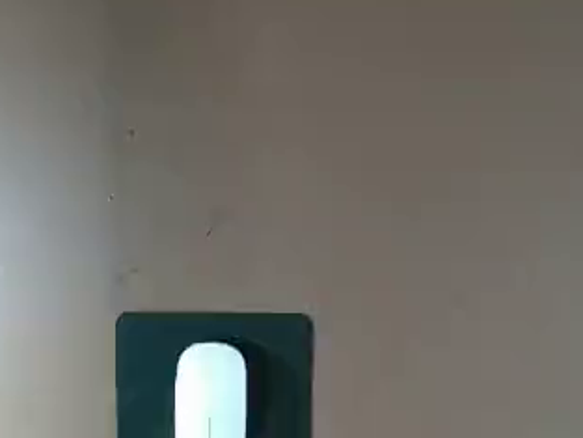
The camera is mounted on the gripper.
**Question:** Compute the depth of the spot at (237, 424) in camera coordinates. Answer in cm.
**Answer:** roughly 57.1 centimeters

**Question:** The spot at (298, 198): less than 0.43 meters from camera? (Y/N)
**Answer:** N

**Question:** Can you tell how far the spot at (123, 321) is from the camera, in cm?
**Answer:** roughly 59.3 centimeters

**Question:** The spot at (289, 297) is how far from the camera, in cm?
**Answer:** roughly 59.3 centimeters

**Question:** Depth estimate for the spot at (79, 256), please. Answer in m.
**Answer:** roughly 0.587 meters

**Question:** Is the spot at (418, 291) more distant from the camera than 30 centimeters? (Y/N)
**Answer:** Y

